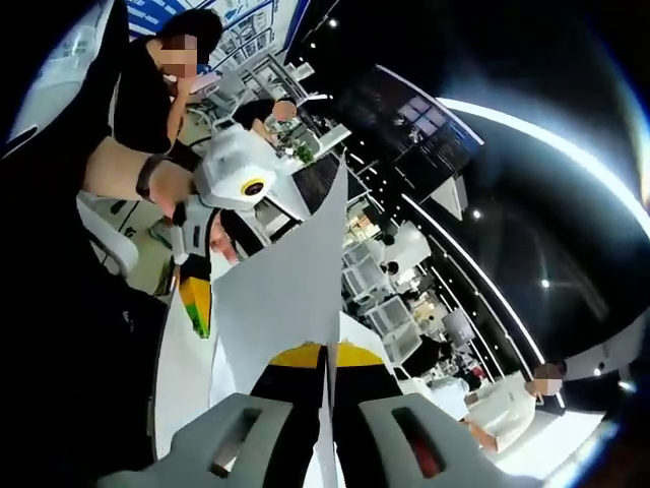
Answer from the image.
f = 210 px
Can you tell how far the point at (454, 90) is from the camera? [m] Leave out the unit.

1.62

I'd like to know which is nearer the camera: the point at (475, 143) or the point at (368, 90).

point at (475, 143)

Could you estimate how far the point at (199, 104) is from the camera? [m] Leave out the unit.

2.39

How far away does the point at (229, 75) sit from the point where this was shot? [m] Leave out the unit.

2.45

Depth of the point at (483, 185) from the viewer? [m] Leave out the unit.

2.27

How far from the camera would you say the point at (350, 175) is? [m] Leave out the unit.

0.77

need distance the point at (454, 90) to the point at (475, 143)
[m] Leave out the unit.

2.05

